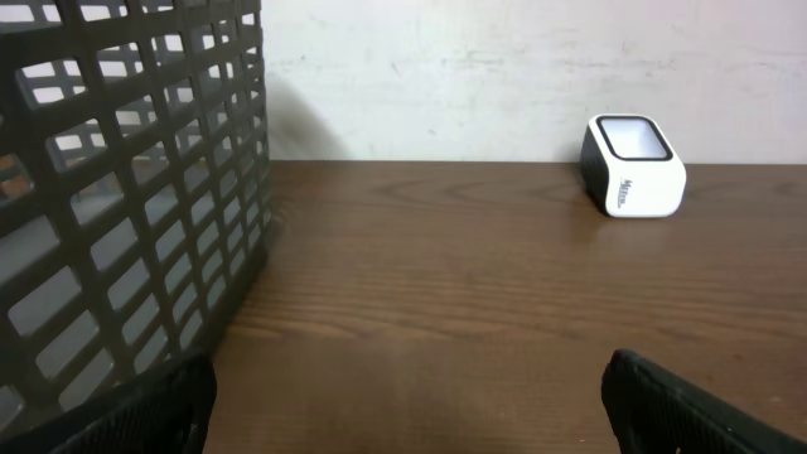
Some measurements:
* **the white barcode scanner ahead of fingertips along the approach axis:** 36cm
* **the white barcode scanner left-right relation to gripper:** right
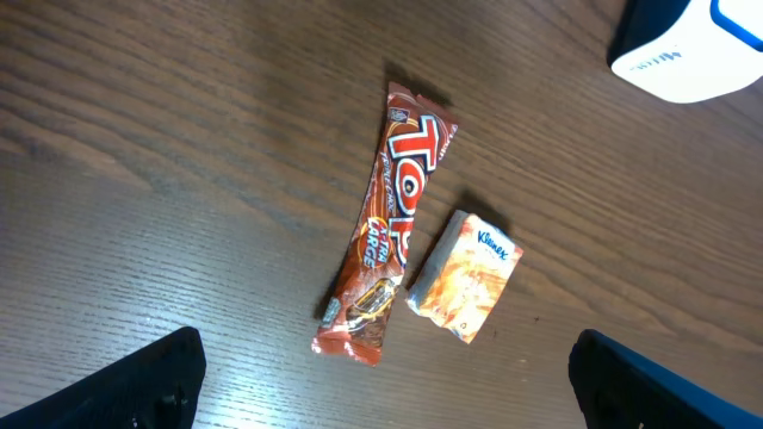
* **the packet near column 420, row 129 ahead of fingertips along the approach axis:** 15cm
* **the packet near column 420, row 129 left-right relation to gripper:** right
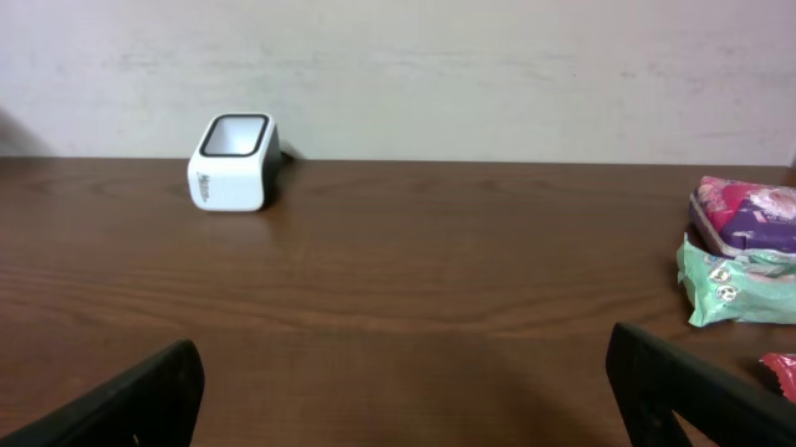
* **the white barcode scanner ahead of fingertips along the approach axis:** 37cm
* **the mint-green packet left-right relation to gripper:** right
